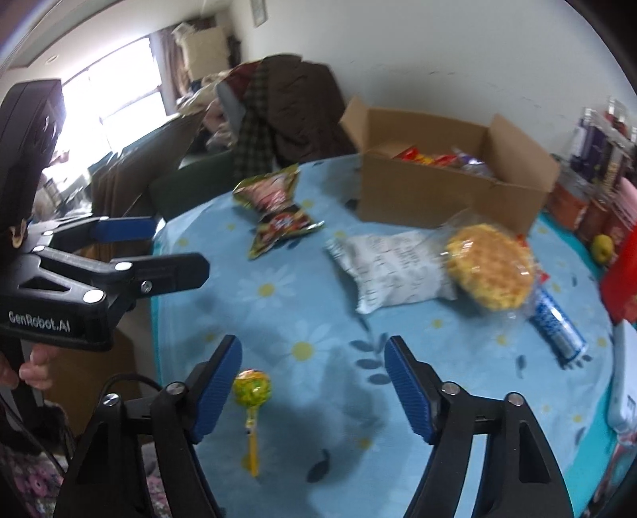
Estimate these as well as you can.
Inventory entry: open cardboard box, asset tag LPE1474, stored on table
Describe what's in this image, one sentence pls Black gripper jaws with blue pads reach over a table with a blue floral cloth holding snack packets, a lollipop and an open cardboard box, with another gripper arm at the left.
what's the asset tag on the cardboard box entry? The asset tag is LPE1474.
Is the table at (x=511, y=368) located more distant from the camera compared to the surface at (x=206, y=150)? No.
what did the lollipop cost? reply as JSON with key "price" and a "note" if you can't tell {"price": null, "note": "can't tell the price from a photo"}
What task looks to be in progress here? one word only Packing
